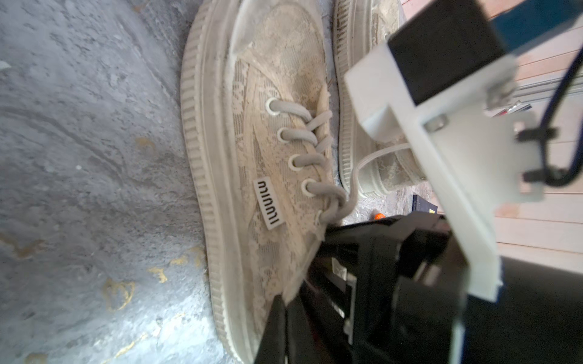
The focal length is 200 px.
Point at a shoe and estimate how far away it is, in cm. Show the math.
Position in the image: (253, 90)
Edges: (195, 186), (331, 165)
Apparent size = √((331 − 195)² + (186 − 165)²) = 138 px
Actual size ≈ 8.1 cm
Distance from the camera = focal length × actual size / apparent size = 200 × 8.1 / 138 = 11.7 cm
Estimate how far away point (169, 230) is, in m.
0.12
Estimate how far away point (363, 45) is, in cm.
21.2
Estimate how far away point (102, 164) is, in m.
0.10
